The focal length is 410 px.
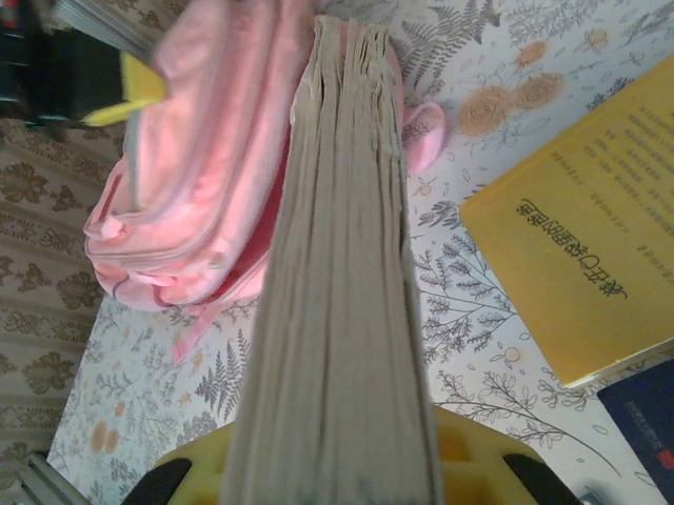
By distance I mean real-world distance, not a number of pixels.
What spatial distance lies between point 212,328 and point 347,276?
0.430 metres

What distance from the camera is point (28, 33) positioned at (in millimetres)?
257

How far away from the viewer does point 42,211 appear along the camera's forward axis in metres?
0.675

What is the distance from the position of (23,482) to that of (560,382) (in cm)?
79.4

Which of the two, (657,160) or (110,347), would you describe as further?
(110,347)

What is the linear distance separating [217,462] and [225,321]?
1.338ft

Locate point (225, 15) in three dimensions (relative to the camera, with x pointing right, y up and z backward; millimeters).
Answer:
(-86, 179, -308)

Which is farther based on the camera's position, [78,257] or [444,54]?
[78,257]

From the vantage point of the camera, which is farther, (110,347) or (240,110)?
(110,347)

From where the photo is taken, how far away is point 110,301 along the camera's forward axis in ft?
2.173

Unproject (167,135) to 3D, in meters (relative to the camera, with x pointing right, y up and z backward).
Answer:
(-0.133, 0.090, -0.315)

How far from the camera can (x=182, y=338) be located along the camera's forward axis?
494 mm

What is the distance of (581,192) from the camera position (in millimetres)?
249

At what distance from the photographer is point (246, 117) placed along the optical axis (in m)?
0.311

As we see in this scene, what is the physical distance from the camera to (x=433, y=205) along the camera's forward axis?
33.3cm

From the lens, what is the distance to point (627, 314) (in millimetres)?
212

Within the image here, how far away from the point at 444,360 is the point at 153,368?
39.1 centimetres
